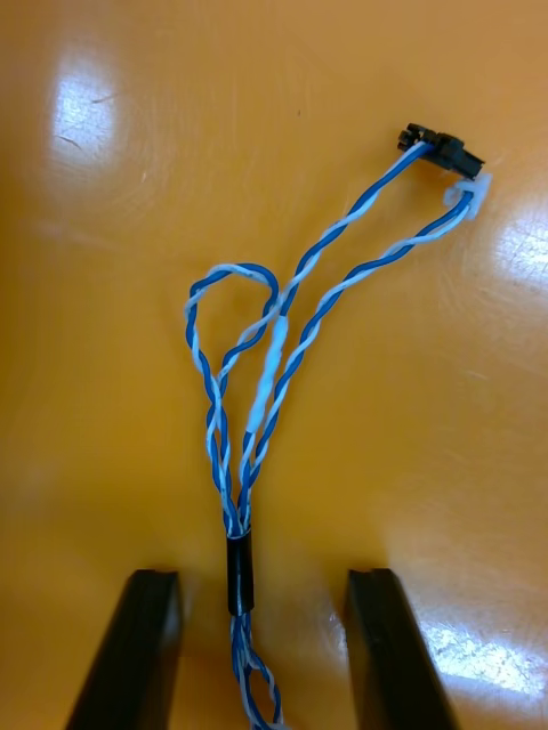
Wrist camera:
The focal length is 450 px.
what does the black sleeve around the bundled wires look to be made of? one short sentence It looks like plastic heat-shrink tubing.
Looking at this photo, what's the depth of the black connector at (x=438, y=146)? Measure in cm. roughly 7.1 cm
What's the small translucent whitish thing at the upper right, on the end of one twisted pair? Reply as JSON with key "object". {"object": "connector"}
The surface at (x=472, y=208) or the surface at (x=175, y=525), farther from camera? the surface at (x=175, y=525)
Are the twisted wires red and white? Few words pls No, blue and white.
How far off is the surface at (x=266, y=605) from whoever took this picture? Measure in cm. roughly 10.3 cm
